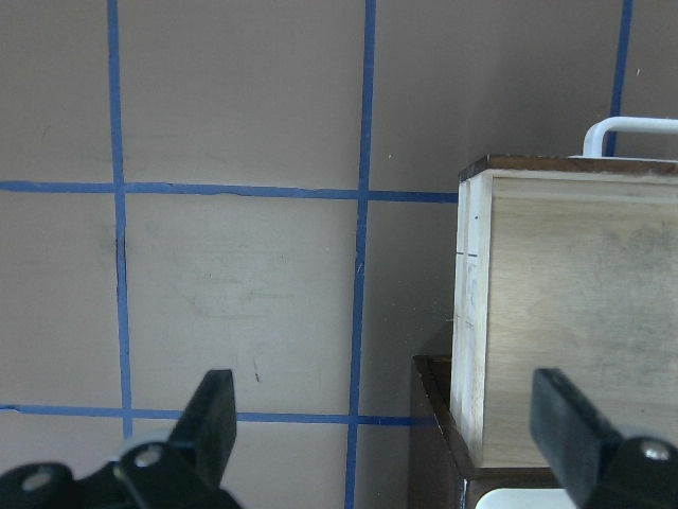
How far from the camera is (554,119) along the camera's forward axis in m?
0.477

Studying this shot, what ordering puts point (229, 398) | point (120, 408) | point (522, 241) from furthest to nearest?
1. point (120, 408)
2. point (522, 241)
3. point (229, 398)

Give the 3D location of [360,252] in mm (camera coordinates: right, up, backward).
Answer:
(13, 0, -494)

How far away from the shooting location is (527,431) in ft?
1.264

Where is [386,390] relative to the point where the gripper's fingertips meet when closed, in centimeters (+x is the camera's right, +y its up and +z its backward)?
(2.9, -10.4, -35.7)

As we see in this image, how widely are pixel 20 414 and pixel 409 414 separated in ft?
1.337

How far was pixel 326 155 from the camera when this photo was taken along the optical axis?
479 millimetres

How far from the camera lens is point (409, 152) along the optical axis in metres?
0.480

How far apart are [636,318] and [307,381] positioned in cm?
30.7

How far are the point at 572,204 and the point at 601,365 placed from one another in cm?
12.7

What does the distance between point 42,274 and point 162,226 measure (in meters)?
0.131

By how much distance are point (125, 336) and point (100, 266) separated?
0.247 feet

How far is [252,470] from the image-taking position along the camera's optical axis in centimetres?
52.8

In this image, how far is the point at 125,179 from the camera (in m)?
0.481

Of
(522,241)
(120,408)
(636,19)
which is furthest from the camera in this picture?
(120,408)

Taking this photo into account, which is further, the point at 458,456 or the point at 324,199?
the point at 324,199

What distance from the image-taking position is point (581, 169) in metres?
0.317

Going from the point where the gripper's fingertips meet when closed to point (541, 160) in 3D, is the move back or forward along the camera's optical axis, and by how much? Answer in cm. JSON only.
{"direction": "forward", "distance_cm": 15.7}

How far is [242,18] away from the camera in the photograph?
46.0 cm

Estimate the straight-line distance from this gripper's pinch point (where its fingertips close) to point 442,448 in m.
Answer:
0.231

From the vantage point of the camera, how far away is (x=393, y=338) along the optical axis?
50.8 cm

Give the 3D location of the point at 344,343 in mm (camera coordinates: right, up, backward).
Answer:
(-3, -92, -508)

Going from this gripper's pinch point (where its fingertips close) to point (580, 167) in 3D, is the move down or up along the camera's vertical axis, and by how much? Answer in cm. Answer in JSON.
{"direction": "up", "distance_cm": 9.4}

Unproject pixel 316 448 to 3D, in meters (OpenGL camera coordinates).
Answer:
(-0.033, -0.206, -0.525)

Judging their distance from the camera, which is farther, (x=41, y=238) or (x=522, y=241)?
(x=41, y=238)

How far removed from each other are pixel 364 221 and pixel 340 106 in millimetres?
112

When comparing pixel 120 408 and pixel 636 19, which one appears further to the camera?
pixel 120 408
